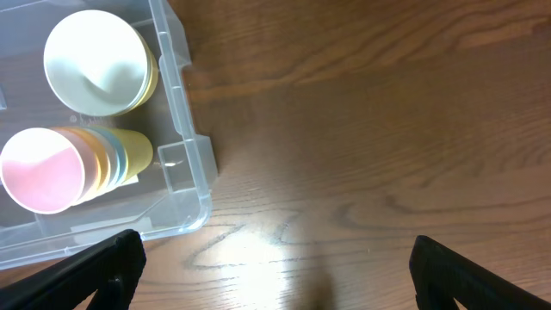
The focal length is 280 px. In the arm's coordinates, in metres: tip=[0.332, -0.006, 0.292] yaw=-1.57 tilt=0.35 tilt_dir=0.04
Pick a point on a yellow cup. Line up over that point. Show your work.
Yellow cup: pixel (134, 141)
Where the gripper would land: (276, 162)
Gap right in the picture ≈ -0.178 m
Gap up in the picture ≈ 0.029 m
Picture right, in the arm's axes = (cos(yaw), sin(yaw)) = (cos(-1.57), sin(-1.57)) = (0.001, -1.000)
Picture up, in the arm's axes = (-sin(yaw), cos(yaw)) = (1.000, 0.001)
Move = gap right * picture right + gap up * picture up = -0.178 * (0.001, -1.000) + 0.029 * (1.000, 0.001) = (0.029, 0.178) m
Goal = tip + move = (0.332, -0.006) + (0.029, 0.178) = (0.361, 0.172) m
Length of the move = sqrt(0.029^2 + 0.178^2) = 0.180 m
Lined up already (within 0.02 m)? 0.180 >= 0.02, so no
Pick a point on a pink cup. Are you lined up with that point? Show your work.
Pink cup: pixel (40, 159)
Where the gripper would land: (276, 162)
Gap right in the picture ≈ -0.206 m
Gap up in the picture ≈ 0.017 m
Picture right, in the arm's axes = (cos(yaw), sin(yaw)) = (cos(-1.57), sin(-1.57)) = (0.001, -1.000)
Picture up, in the arm's axes = (-sin(yaw), cos(yaw)) = (1.000, 0.001)
Move = gap right * picture right + gap up * picture up = -0.206 * (0.001, -1.000) + 0.017 * (1.000, 0.001) = (0.017, 0.206) m
Goal = tip + move = (0.332, -0.006) + (0.017, 0.206) = (0.349, 0.200) m
Length of the move = sqrt(0.017^2 + 0.206^2) = 0.207 m
Lined up (within 0.02 m)? 0.207 >= 0.02, so no
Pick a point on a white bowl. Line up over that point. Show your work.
White bowl: pixel (96, 61)
Where the gripper would land: (276, 162)
Gap right in the picture ≈ -0.237 m
Gap up in the picture ≈ 0.133 m
Picture right, in the arm's axes = (cos(yaw), sin(yaw)) = (cos(-1.57), sin(-1.57)) = (0.001, -1.000)
Picture up, in the arm's axes = (-sin(yaw), cos(yaw)) = (1.000, 0.001)
Move = gap right * picture right + gap up * picture up = -0.237 * (0.001, -1.000) + 0.133 * (1.000, 0.001) = (0.133, 0.237) m
Goal = tip + move = (0.332, -0.006) + (0.133, 0.237) = (0.465, 0.231) m
Length of the move = sqrt(0.133^2 + 0.237^2) = 0.272 m
Lined up already (within 0.02 m)? 0.272 >= 0.02, so no
